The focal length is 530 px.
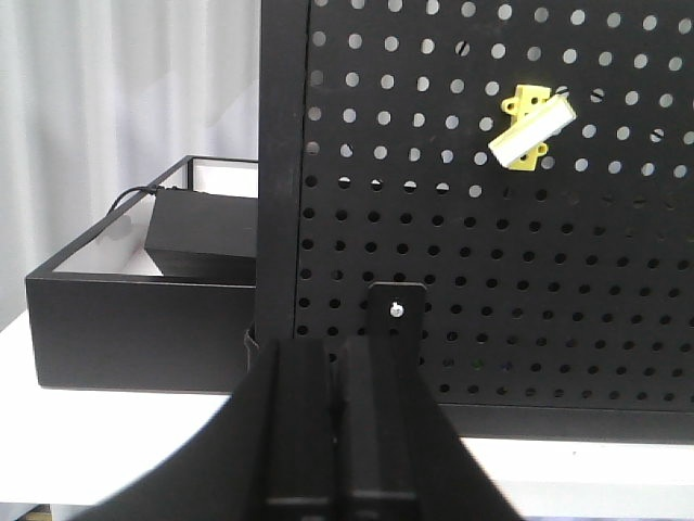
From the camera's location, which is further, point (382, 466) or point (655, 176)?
point (655, 176)

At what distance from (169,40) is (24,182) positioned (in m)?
0.355

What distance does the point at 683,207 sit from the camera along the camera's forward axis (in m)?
0.260

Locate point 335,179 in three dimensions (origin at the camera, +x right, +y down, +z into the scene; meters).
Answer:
(0.000, -0.027, 0.252)

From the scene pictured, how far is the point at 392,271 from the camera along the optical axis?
0.268 m

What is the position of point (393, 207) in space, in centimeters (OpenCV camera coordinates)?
(2.8, -1.4, 25.8)

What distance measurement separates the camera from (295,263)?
0.862 feet

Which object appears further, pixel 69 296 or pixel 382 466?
pixel 69 296

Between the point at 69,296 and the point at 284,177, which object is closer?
the point at 284,177

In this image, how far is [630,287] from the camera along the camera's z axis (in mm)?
273

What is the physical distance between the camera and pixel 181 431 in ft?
0.975

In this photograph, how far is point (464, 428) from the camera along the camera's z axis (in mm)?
299

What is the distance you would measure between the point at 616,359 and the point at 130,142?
0.872 m

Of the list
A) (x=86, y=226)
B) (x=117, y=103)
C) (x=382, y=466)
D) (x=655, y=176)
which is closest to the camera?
(x=382, y=466)

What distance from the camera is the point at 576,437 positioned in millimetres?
302

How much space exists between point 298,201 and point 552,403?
0.589 feet

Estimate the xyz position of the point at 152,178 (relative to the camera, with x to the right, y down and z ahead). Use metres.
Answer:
(-0.336, -0.108, 0.987)

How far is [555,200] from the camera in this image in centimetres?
25.7

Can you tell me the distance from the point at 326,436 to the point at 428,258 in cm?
19.5

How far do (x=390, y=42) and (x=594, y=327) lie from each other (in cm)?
17.8

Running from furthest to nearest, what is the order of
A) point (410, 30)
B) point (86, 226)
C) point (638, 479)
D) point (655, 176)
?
point (86, 226) > point (638, 479) > point (655, 176) > point (410, 30)

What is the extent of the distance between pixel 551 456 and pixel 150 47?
894 millimetres

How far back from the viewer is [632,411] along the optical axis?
29.8cm
